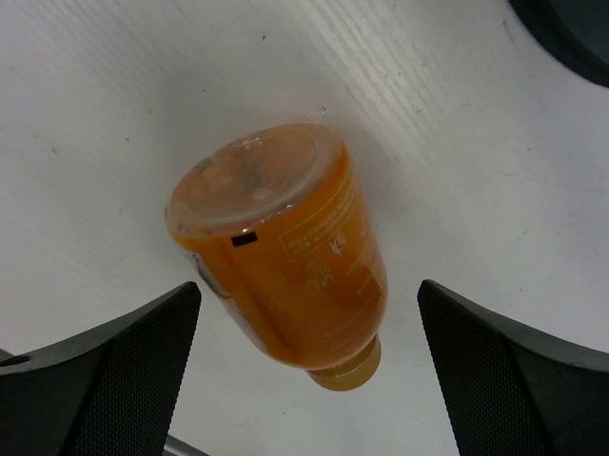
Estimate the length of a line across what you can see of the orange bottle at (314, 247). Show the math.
Real size ≈ 5.8 cm
Edges: (229, 312), (366, 209)
Size in the image = √((366 - 229)² + (312 - 209)²) = 171 px
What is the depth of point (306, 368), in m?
0.139
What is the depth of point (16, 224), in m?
0.160
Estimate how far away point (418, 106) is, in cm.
15.4
